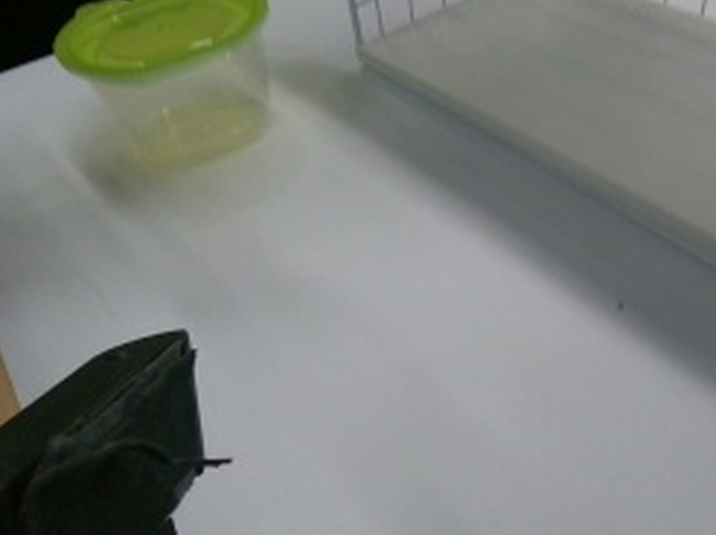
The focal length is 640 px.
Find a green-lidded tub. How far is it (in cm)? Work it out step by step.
Position in the image: (167, 59)
Endpoints: (99, 98), (263, 48)
Apparent span = √((263 - 99)² + (98 - 48)²) = 171 px
Physical span ≈ 8.3 cm
Distance from the camera = focal length · physical span / apparent span = 640 · 8.3 / 171 = 31.1 cm
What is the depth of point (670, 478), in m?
0.198
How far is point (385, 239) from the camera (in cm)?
28.2
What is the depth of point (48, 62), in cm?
43.6
